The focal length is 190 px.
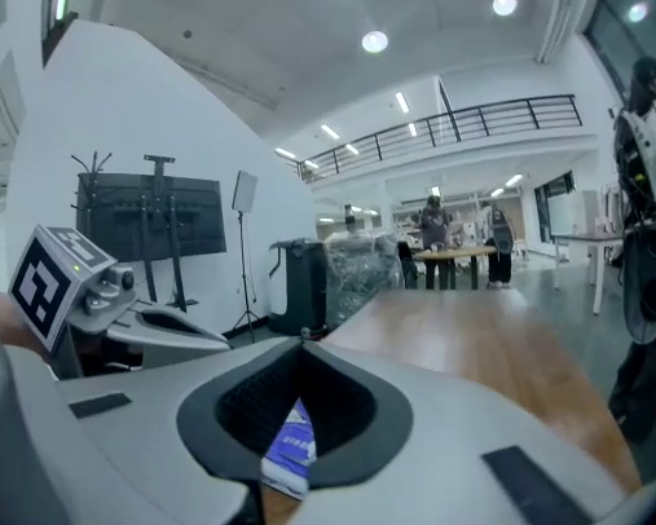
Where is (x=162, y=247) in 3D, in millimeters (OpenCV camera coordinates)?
(-1192, -85, 1129)

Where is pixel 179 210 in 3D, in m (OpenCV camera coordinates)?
(-1.163, -0.396, 1.247)

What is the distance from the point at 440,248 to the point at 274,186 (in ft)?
7.840

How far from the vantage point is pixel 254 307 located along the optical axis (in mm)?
2233

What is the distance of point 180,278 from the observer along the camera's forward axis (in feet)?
3.957

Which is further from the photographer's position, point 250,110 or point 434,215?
point 250,110

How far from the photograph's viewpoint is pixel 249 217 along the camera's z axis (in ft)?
7.234

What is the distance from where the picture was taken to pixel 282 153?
264.26 inches

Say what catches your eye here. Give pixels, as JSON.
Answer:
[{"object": "pack", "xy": [289, 448]}]

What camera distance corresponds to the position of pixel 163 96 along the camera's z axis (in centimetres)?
114.7

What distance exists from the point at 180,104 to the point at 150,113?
38.1 cm

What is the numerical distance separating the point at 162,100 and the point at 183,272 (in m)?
1.784

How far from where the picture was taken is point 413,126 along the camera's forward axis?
161.35 inches

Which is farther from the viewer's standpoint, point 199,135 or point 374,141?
point 374,141

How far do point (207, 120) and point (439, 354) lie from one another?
8.862 ft

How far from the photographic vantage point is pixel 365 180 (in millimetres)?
4442

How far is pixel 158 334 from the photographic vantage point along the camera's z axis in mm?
119

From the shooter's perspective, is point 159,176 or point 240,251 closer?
point 159,176
